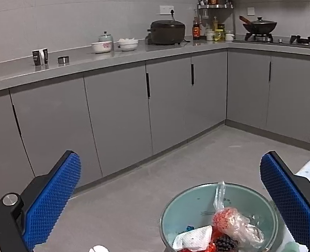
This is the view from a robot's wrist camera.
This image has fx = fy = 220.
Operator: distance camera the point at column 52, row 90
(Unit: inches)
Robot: 39.4 in
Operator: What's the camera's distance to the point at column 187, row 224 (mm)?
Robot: 487 mm
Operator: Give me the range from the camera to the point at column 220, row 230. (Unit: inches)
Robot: 15.7 in
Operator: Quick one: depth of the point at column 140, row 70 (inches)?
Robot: 50.4 in
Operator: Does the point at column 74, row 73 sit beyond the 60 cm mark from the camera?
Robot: yes
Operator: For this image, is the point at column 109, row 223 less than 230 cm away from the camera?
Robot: yes
